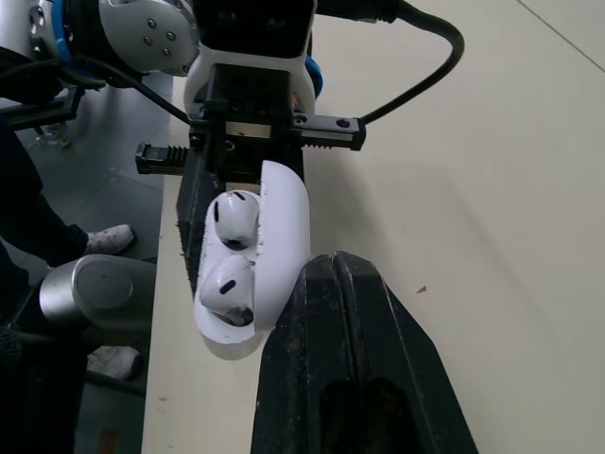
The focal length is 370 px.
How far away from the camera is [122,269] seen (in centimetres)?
38.8

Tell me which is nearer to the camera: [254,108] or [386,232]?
[254,108]

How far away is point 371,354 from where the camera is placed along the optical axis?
2.41 inches

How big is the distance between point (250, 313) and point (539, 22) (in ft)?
1.446

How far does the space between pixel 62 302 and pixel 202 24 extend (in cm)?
32.9

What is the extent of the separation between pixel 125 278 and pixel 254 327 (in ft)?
1.120

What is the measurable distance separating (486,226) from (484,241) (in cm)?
1.2

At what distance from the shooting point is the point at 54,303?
1.158 feet

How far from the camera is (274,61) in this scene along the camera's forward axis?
15.1 cm

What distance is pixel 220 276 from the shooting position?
0.292 ft

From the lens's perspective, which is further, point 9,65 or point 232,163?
point 9,65

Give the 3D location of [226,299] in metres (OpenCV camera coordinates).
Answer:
(-0.018, 0.017, 0.087)

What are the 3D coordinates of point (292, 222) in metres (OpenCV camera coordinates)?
(-0.003, -0.002, 0.097)

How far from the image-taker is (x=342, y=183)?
0.273 m

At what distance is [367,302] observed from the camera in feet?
0.229

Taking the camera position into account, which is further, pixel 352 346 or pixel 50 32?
pixel 50 32

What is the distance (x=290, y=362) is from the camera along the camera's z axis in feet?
0.205

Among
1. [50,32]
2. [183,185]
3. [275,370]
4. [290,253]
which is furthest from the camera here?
[50,32]

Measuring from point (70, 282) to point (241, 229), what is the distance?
1.134 ft

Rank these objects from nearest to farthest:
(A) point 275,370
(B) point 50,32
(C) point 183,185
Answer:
(A) point 275,370 < (C) point 183,185 < (B) point 50,32

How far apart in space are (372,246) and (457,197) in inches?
2.83

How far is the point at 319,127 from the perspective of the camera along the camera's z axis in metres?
0.154

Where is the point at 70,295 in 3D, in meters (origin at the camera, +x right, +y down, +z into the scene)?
(-0.226, 0.065, 0.354)
